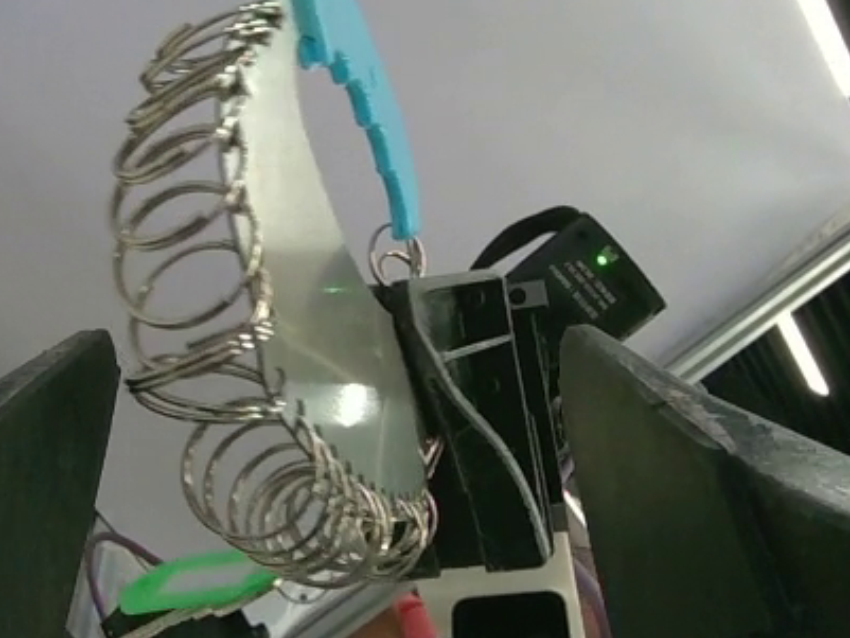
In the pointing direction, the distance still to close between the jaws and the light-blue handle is 63 millimeters.
